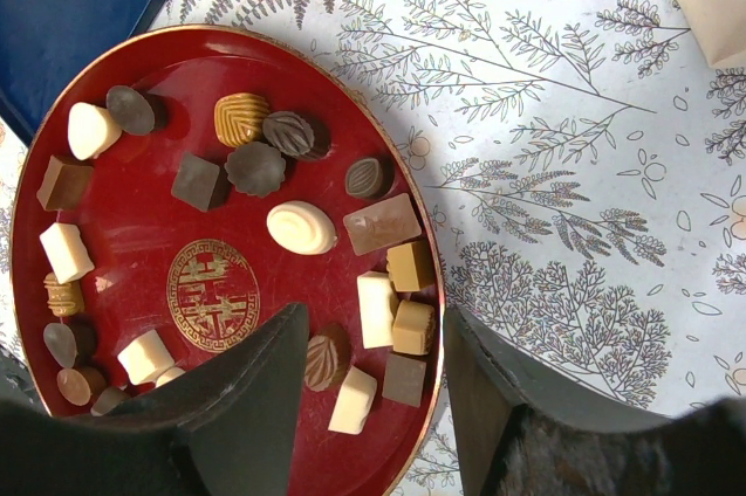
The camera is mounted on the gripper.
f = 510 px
### Which side should the red plate at (194, 63) be moved toward, right or left in this photo, to come in line with the gripper?
right

### Which way, left or right, should the red plate at (194, 63) be dragged across the image to reach the chocolate at (381, 225)?
right

### Vertical direction only, in the image: which way is the chocolate at (381, 225) from the red plate at (194, 63), up or down?
down

